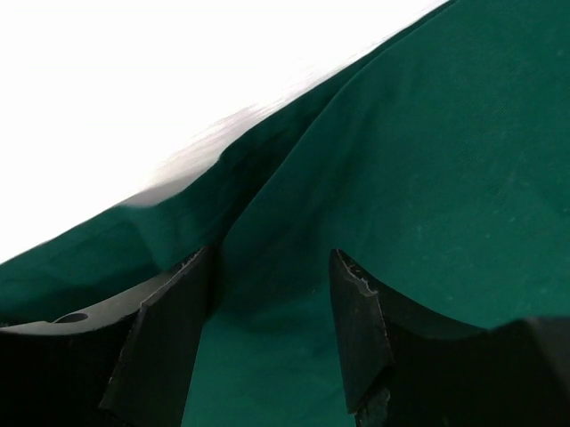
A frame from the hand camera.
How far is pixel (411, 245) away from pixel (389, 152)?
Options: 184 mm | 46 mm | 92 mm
46 mm
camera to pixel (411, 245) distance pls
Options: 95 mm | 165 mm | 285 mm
165 mm
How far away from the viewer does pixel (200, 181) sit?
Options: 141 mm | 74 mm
141 mm
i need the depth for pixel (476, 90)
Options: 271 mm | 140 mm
140 mm
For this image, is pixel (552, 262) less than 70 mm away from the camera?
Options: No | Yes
No
